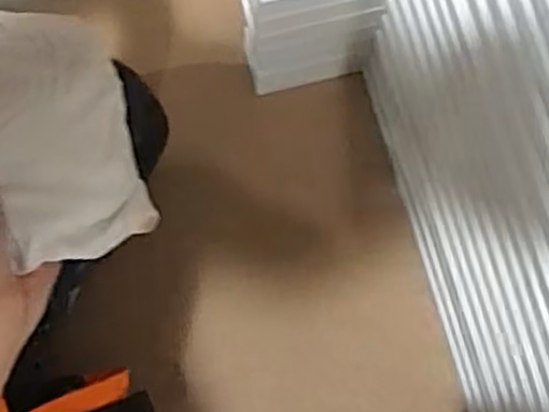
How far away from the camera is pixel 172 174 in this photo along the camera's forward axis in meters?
0.679

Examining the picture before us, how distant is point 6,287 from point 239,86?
424 mm

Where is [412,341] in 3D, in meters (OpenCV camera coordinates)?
(0.112, 0.110, 0.667)

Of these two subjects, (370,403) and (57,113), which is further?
(370,403)

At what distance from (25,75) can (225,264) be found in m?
0.357

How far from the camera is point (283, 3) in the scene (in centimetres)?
54.8

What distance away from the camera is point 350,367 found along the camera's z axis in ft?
2.168

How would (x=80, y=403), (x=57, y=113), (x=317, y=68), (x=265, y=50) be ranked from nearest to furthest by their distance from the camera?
(x=57, y=113) → (x=80, y=403) → (x=265, y=50) → (x=317, y=68)

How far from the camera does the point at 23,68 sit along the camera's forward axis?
1.113 ft

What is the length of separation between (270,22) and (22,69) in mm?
260

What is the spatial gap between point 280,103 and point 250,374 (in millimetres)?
233

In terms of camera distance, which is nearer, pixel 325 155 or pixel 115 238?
pixel 115 238

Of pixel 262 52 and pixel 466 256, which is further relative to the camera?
pixel 262 52

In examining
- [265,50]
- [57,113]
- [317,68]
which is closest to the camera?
[57,113]

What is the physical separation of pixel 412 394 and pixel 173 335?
0.645 ft

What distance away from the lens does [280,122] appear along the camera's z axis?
0.709 metres

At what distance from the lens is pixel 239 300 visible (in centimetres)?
66.7

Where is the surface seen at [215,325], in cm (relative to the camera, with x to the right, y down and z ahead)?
(-4.7, 9.6, 66.0)

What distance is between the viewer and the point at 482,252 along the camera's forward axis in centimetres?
52.6

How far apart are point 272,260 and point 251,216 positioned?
0.041 m

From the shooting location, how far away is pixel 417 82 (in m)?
0.573

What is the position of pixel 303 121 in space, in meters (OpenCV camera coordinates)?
(0.025, -0.075, 0.711)

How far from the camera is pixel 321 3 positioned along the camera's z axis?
56.3 centimetres
